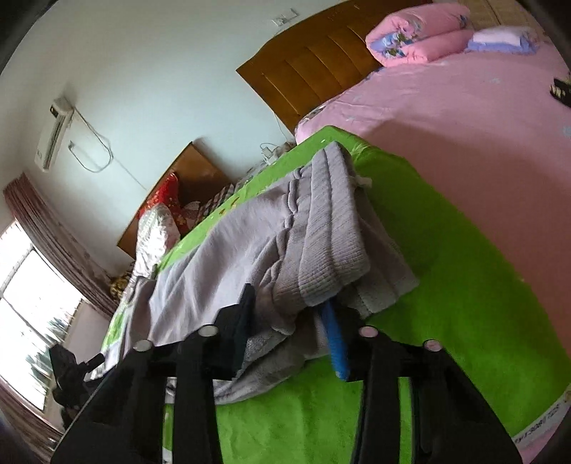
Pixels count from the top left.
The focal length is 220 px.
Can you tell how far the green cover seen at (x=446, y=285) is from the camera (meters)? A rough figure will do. Around 0.11 meters.
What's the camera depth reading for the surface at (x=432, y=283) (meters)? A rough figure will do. It's about 0.12 meters away.
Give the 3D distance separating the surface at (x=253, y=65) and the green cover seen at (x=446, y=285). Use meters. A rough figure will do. My estimate is 1.61 meters.
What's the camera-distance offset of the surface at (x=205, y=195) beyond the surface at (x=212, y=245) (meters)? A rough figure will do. That's about 1.49 meters.
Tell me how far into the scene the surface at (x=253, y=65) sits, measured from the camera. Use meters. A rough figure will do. 1.16 meters, roughly.
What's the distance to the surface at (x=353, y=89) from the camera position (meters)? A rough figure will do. Around 1.02 meters.
